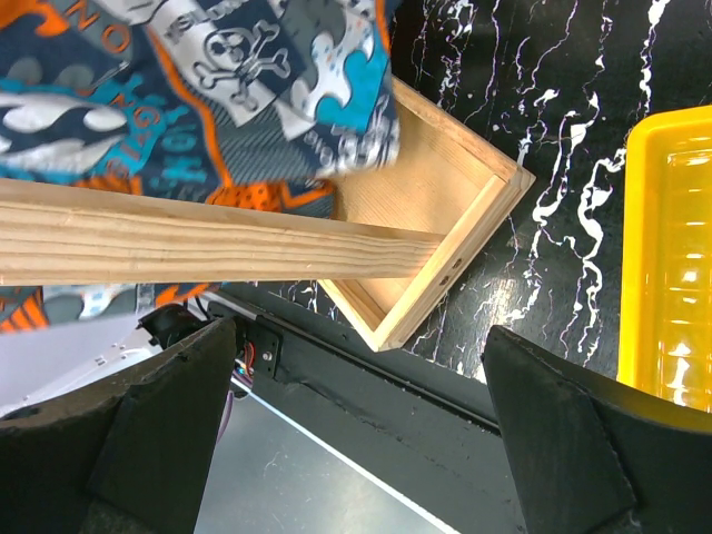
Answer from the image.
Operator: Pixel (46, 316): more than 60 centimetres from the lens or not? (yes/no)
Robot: No
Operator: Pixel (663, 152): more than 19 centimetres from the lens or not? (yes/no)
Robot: Yes
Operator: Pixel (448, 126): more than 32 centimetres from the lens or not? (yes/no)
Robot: Yes
